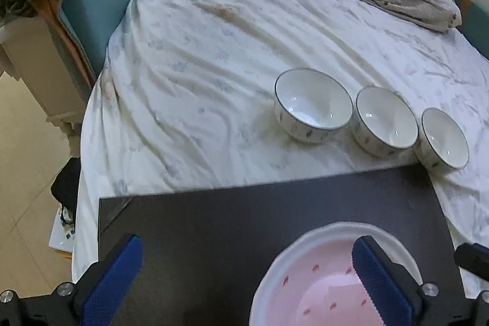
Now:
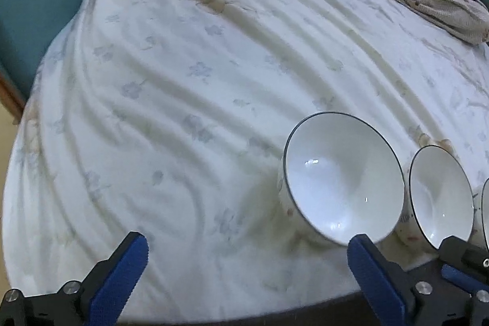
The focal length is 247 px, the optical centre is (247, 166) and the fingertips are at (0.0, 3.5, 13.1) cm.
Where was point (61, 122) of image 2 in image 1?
[131, 84]
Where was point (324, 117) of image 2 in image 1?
[296, 71]
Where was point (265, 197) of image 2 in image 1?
[267, 119]
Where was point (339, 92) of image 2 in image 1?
[312, 66]
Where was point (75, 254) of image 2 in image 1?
[146, 154]
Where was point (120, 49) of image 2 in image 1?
[168, 44]
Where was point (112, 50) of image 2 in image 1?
[161, 44]
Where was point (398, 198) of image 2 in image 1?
[349, 111]
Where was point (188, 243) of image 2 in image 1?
[222, 142]
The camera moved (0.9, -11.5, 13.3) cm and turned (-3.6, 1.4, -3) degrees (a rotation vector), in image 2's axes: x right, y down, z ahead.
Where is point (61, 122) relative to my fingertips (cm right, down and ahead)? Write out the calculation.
In image 1: (131, 84)
Lens distortion: too large to triangulate
Estimated depth ≈ 19.8 cm
Right of the camera ≈ -19.0 cm
Down from the camera ≈ -4.5 cm
From the fingertips = (right, down, depth) − fingertips = (-19.0, -4.5, 19.8) − (0.0, 3.5, 13.1) = (-19.0, -8.0, 6.7) cm
Between the fingers? no
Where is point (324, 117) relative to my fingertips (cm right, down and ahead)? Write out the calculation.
In image 1: (296, 71)
Lens distortion: too large to triangulate
Estimated depth ≈ 19.9 cm
Right of the camera ≈ 6.5 cm
Down from the camera ≈ -4.2 cm
From the fingertips = (right, down, depth) − fingertips = (6.5, -4.2, 19.9) − (0.0, 3.5, 13.1) = (6.5, -7.7, 6.8) cm
Between the fingers? no
